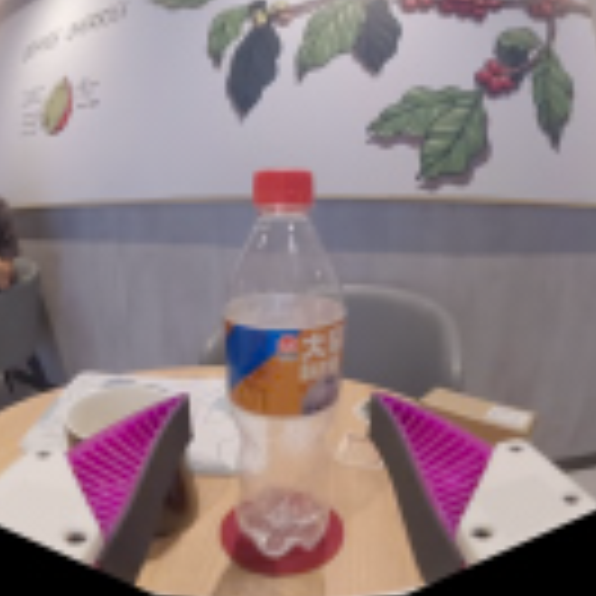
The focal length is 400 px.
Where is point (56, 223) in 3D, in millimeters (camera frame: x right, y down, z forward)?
(-1098, -312, 1534)

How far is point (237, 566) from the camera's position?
0.23 metres

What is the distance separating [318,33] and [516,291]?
1036mm

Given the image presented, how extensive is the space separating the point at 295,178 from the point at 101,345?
1686 mm

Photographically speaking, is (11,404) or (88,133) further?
(11,404)

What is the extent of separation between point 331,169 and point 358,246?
0.825 feet

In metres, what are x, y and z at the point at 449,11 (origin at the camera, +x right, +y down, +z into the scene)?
(0.494, -0.876, 0.926)

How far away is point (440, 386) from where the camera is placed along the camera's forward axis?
0.82 metres

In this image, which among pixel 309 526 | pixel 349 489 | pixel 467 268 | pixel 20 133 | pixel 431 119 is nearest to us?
pixel 309 526

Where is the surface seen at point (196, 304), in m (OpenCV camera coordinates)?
(-0.368, 0.029, 1.409)

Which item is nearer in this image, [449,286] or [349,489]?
[349,489]

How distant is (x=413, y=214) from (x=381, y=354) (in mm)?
438

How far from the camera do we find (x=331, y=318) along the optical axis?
19.2 cm

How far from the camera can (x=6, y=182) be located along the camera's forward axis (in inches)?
61.88

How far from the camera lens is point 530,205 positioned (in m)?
1.03

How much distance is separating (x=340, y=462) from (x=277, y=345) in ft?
0.74

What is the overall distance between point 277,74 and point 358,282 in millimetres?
719

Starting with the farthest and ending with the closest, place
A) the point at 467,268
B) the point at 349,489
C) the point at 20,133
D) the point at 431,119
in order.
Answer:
the point at 20,133
the point at 467,268
the point at 431,119
the point at 349,489

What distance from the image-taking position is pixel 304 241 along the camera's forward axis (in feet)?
0.62

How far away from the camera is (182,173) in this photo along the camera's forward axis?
1284 mm

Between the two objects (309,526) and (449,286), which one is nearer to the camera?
(309,526)

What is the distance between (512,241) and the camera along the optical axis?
108.5 cm

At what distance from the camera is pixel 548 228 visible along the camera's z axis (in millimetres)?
1043
